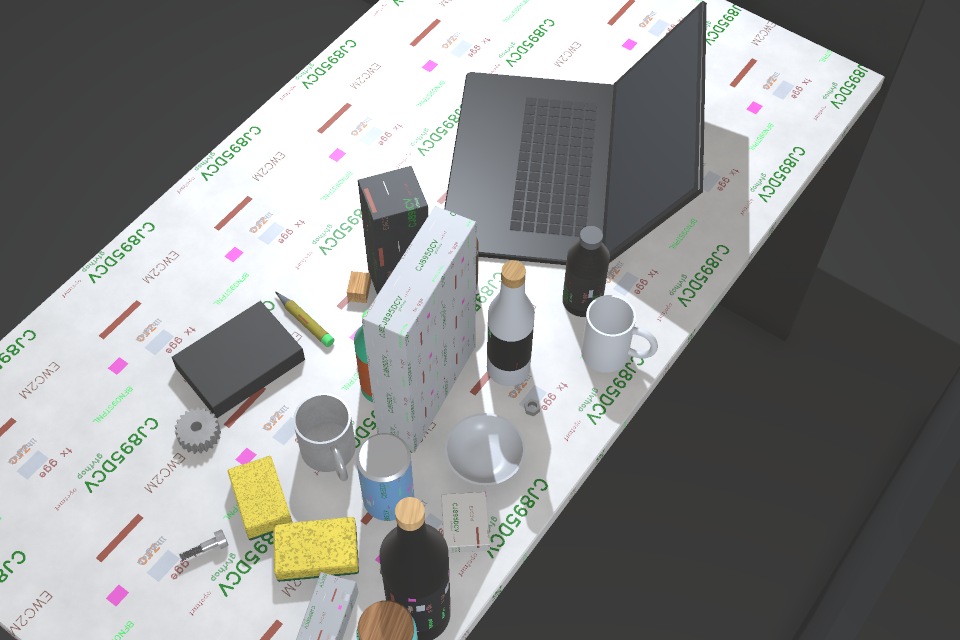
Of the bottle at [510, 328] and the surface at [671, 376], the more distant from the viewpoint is the surface at [671, 376].
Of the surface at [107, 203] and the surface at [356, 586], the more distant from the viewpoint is the surface at [107, 203].
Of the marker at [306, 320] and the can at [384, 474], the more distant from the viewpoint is the marker.
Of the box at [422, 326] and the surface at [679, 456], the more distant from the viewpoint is the surface at [679, 456].
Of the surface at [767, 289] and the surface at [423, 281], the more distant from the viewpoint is the surface at [767, 289].
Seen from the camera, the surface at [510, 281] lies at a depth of 1.51 m.
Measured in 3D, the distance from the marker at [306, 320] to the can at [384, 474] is 0.33 m.
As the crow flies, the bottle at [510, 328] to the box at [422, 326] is 0.17 m.
